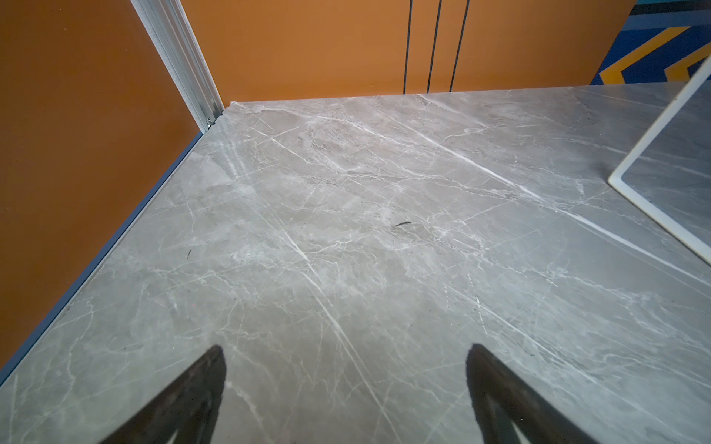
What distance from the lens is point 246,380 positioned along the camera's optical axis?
0.154 metres

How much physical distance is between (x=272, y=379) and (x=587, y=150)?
0.359 m

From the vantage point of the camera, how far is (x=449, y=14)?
0.337 m

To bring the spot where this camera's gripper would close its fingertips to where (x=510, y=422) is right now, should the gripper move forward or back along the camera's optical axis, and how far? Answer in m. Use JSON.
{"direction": "back", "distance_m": 0.017}

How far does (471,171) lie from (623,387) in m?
0.182

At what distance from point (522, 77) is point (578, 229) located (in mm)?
288

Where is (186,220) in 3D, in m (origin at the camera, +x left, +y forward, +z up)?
(0.160, 0.247, -0.002)

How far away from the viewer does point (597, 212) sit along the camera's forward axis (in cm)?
21.3

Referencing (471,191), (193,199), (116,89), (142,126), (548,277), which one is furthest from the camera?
(142,126)

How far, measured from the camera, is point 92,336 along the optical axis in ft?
0.589

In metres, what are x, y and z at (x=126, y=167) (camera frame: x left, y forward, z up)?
(0.277, 0.312, 0.059)

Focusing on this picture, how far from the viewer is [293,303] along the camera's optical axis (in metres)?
0.184

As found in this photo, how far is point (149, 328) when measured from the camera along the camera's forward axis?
18.0 cm

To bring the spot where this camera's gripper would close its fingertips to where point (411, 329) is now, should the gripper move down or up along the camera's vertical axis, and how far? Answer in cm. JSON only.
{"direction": "down", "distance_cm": 1.9}

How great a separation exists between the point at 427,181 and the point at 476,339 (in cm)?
14.6

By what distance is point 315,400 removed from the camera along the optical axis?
0.475ft

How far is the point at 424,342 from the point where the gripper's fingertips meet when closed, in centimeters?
8.4

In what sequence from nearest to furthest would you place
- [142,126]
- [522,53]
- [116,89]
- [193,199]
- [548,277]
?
[548,277], [193,199], [116,89], [142,126], [522,53]

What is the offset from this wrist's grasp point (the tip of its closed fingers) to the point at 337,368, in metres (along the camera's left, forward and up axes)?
(0.006, 0.059, -0.037)

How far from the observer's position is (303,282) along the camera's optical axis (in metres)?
0.194

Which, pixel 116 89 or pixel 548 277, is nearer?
pixel 548 277

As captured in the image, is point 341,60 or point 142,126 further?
point 341,60

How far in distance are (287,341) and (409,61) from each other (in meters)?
0.394

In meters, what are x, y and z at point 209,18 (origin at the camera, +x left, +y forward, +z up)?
(0.199, 0.358, 0.269)

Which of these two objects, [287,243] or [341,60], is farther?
[341,60]

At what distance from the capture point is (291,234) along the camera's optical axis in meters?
0.226

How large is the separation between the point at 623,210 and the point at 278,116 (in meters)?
0.399
